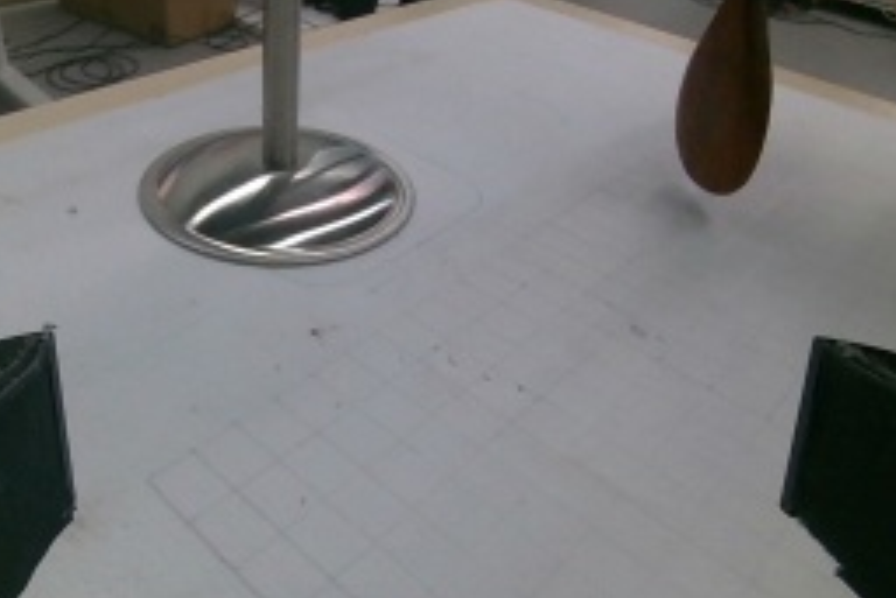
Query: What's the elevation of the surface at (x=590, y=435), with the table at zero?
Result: Roughly 0.000 m
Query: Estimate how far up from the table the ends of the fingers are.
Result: Roughly 0.136 m
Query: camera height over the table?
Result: Roughly 0.211 m
